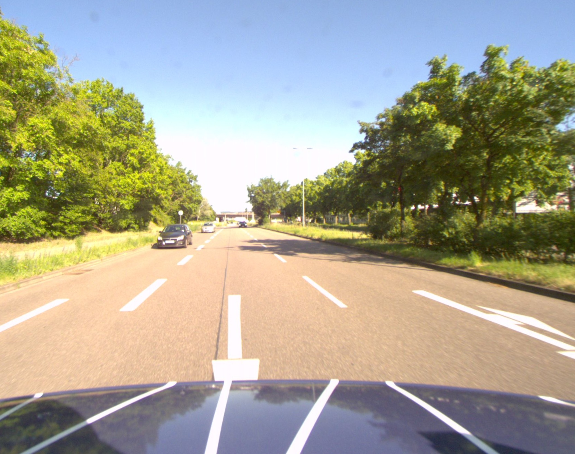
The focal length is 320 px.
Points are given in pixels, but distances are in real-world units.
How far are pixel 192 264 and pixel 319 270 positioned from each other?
199 inches

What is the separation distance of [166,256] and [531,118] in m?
13.8

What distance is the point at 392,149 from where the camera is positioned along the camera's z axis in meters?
15.8

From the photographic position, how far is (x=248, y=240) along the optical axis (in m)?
24.3

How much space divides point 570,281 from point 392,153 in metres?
9.80

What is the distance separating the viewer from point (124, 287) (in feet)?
25.1

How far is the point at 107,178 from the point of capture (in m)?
20.7

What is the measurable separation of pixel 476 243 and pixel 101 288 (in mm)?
11072

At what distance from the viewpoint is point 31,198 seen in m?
13.7

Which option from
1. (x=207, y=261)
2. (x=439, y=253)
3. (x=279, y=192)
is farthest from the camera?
(x=279, y=192)

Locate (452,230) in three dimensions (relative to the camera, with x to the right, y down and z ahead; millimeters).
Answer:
(5334, 111, 11869)

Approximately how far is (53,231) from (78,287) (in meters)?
13.0

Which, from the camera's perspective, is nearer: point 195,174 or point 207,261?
point 207,261

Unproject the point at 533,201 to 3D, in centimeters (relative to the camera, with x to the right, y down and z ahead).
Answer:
(2579, -283, 3997)

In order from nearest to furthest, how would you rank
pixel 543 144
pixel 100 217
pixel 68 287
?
pixel 68 287
pixel 543 144
pixel 100 217

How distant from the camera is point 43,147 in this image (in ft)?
42.1

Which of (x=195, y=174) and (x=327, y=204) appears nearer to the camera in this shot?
(x=195, y=174)

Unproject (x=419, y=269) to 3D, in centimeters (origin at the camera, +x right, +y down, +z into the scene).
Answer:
(369, 124, 1018)

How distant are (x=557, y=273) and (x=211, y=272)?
824cm

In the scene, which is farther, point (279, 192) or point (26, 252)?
point (279, 192)

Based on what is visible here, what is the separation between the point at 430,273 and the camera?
967cm

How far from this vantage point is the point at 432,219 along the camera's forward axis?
13550 millimetres

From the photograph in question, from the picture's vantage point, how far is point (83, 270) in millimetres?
9945
